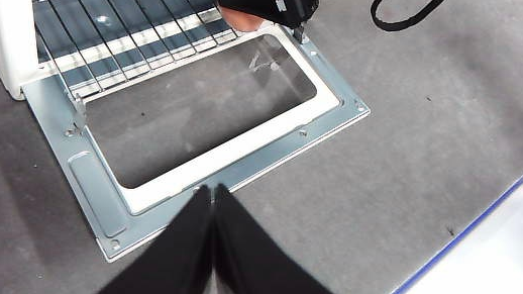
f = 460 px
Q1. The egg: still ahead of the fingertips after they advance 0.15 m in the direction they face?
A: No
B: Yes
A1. B

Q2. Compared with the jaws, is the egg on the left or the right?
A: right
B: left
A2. A

